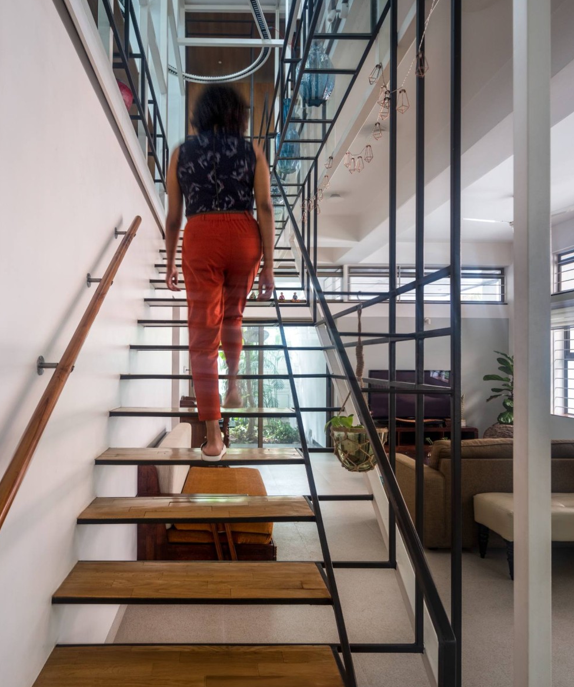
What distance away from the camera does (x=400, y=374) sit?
30.3ft

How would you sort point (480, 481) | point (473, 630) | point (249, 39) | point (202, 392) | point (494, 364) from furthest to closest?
point (494, 364)
point (249, 39)
point (480, 481)
point (473, 630)
point (202, 392)

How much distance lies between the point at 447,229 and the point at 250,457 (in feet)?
20.7

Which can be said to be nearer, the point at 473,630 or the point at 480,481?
the point at 473,630

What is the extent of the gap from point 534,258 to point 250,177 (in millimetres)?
1142

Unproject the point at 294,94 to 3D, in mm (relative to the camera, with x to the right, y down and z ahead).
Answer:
(41, -1428, 3172)

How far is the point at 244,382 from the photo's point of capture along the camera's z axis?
2893mm

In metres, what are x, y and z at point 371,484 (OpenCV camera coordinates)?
(0.40, 0.68, 2.77)

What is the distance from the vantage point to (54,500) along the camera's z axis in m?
1.89

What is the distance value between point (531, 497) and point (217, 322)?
1.24 metres

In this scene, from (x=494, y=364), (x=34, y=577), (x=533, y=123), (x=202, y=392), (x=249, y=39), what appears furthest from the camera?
(x=494, y=364)

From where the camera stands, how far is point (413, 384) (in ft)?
6.77

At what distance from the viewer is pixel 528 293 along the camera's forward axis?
1.44 metres

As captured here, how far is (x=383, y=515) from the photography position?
8.92 ft

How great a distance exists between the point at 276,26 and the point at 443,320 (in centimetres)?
515

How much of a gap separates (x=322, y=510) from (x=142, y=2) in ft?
15.3

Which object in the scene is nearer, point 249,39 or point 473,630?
point 473,630

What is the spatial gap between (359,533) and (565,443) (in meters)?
1.77

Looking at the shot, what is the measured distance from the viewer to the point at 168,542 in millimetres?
3569

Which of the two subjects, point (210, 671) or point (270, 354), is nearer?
point (210, 671)

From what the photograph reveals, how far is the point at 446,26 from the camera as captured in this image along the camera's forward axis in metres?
2.52

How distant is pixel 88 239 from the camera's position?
2277 millimetres

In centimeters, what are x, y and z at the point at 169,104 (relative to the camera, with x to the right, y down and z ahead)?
(-142, -290, 665)
